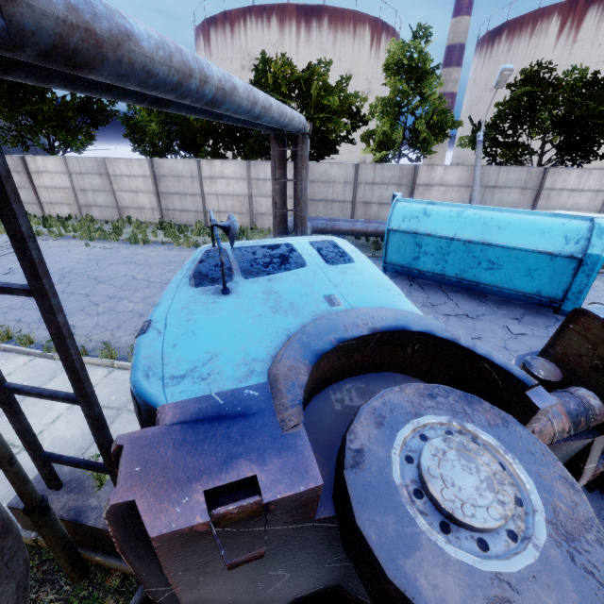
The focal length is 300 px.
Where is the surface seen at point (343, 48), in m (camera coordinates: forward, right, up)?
(65.94, 9.17, 55.33)

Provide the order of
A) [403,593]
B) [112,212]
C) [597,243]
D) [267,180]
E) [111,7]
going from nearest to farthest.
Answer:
[403,593] → [111,7] → [597,243] → [267,180] → [112,212]

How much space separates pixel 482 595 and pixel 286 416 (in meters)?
1.08

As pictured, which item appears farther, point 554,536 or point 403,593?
point 554,536

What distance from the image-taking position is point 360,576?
4.73 ft

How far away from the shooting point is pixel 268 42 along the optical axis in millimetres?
64375

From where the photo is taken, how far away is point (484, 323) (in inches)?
335

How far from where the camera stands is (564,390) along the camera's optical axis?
8.52 feet

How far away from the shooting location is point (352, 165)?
15312 mm

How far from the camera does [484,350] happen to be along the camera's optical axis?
2.18 meters

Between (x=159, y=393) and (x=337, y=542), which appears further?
(x=337, y=542)

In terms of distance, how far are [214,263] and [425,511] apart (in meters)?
3.19

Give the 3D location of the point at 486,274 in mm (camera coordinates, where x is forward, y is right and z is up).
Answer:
(9062, 5537, 835)

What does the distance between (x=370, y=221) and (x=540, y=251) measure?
770 cm

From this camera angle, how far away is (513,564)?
1301mm

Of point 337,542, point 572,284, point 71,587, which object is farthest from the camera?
point 572,284

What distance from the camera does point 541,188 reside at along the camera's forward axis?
1434cm

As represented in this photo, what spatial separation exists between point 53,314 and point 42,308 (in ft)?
0.29

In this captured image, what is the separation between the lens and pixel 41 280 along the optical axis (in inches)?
86.2

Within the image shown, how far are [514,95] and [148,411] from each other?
73.4 feet

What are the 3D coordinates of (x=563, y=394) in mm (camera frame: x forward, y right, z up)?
(2537, 2200, -773)

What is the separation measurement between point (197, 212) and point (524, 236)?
16193 millimetres

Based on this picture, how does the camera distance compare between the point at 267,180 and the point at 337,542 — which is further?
the point at 267,180
